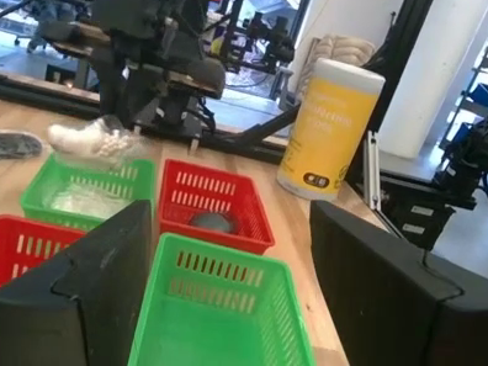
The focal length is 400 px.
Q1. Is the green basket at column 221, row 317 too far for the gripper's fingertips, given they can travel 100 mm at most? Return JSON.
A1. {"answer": true}

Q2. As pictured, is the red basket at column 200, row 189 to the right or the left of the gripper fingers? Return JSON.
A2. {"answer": "left"}

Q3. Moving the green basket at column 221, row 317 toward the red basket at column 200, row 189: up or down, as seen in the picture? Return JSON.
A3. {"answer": "up"}

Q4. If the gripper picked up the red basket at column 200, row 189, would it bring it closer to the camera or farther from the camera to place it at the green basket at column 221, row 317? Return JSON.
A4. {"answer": "closer"}

